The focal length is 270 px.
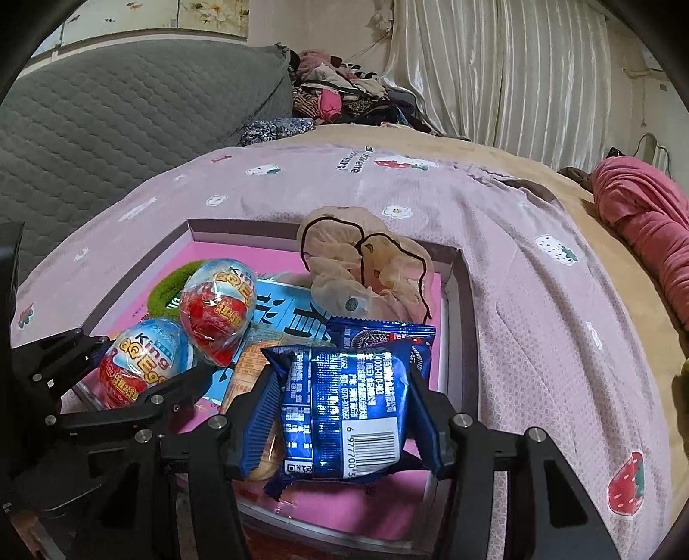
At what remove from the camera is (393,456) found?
0.080m

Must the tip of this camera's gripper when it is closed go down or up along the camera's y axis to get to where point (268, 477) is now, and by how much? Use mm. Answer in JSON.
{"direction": "down", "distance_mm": 33}

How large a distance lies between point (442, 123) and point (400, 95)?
0.440 meters

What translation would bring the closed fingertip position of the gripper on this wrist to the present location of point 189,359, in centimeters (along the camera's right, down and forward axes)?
(-9.3, -0.1, 0.9)

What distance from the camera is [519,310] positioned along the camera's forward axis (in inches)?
7.48

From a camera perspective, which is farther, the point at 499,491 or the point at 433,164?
the point at 433,164

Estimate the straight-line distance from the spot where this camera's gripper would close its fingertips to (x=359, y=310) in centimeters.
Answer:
5.1

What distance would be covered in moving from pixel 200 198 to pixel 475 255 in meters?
0.418

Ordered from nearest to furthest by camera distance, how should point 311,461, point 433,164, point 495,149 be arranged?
1. point 311,461
2. point 433,164
3. point 495,149

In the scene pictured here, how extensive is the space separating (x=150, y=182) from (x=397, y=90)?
207.1 cm

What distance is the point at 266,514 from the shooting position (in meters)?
0.097

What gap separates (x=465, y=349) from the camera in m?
0.154

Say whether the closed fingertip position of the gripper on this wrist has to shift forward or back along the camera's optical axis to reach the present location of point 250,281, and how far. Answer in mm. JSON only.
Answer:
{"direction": "forward", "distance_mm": 39}

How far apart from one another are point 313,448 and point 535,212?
480 millimetres

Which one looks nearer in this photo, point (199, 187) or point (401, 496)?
point (401, 496)

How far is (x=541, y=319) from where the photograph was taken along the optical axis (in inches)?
7.19

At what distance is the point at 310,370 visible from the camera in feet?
0.318

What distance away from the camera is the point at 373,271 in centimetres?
18.6

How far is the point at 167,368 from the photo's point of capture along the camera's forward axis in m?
0.121

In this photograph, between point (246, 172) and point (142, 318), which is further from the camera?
point (246, 172)

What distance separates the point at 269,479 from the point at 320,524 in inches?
1.75

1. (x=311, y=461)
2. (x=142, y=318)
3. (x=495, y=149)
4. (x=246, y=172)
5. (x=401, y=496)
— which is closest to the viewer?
(x=311, y=461)

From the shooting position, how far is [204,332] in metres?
0.144

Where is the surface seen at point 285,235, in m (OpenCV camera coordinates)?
(-0.056, -0.065, 0.254)

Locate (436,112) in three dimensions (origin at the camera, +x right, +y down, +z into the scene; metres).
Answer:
(0.799, -1.597, 1.716)

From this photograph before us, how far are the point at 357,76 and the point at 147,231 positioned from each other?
89.57 inches

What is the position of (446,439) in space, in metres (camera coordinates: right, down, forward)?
(0.031, 0.041, 0.067)
